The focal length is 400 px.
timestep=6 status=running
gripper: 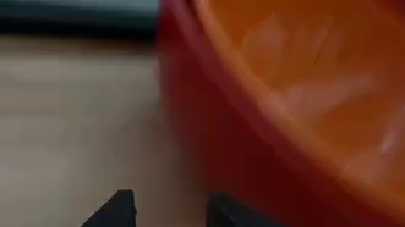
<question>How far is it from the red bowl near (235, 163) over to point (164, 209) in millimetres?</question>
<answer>69 millimeters</answer>
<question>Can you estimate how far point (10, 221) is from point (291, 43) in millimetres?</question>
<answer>241 millimeters</answer>
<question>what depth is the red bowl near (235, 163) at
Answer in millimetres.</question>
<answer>187 millimeters</answer>
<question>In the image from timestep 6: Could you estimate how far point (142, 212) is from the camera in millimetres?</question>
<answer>225 millimeters</answer>
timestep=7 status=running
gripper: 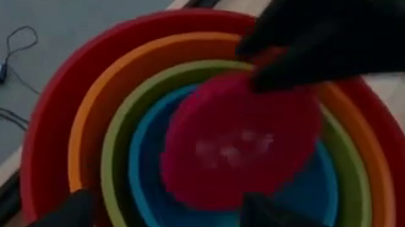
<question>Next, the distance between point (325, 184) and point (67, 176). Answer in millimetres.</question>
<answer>182 millimeters</answer>
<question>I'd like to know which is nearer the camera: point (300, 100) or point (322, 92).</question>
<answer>point (300, 100)</answer>
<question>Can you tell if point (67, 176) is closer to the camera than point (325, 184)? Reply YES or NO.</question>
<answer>YES</answer>
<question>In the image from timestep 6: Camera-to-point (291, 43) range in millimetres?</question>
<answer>325 millimeters</answer>
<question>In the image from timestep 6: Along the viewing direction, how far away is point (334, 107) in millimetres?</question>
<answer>317 millimeters</answer>
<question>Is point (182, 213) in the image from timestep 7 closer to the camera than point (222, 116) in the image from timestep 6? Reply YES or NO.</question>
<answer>NO</answer>
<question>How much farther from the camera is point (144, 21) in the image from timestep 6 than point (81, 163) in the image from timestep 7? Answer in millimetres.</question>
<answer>84 millimeters</answer>
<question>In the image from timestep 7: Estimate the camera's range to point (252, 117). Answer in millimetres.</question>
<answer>261 millimeters</answer>
